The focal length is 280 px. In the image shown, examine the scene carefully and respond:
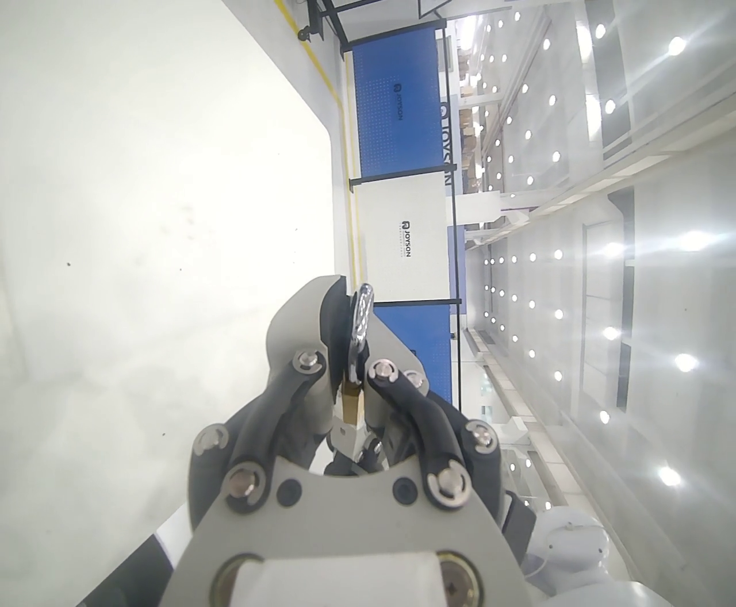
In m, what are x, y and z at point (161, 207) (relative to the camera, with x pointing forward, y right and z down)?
(0.255, -0.187, -0.092)

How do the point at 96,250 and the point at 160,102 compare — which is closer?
the point at 96,250

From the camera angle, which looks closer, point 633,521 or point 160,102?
point 160,102

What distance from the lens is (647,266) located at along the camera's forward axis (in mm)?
3296

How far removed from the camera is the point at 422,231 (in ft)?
9.802

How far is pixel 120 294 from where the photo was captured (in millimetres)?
220

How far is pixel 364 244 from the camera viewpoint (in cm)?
320.5

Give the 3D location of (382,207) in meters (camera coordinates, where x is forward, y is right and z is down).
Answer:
(3.073, 0.284, -1.073)

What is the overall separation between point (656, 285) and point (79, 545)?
4975 millimetres

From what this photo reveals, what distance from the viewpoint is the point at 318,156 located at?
639 mm

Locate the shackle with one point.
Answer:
(361, 319)

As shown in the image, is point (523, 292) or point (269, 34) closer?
point (269, 34)

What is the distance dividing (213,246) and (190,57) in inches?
8.11

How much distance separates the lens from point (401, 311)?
125.26 inches

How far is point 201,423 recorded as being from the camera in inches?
12.31

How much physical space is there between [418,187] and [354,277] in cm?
121.3

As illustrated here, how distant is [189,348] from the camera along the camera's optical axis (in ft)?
0.964

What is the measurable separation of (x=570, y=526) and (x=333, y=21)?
3779 millimetres
